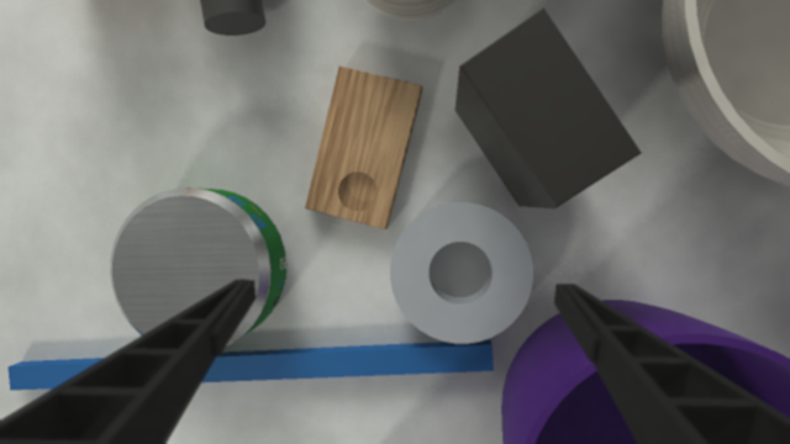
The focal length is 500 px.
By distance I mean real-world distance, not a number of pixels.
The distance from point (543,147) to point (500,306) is 101 mm.
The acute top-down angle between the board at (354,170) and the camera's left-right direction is 76 degrees.
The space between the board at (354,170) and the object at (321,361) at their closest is 64 mm.
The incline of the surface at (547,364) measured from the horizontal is 89 degrees.
